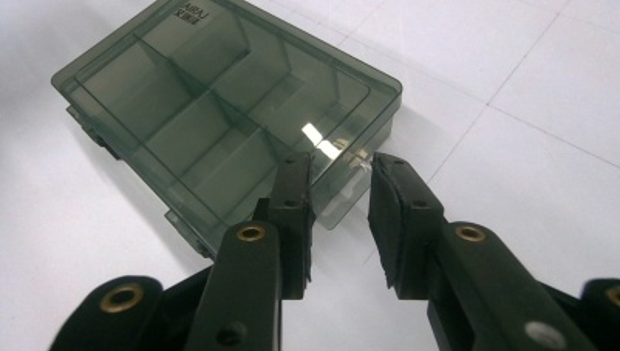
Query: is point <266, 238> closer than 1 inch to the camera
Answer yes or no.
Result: No
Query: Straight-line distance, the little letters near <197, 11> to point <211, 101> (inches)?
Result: 3
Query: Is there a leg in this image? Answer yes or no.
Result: No
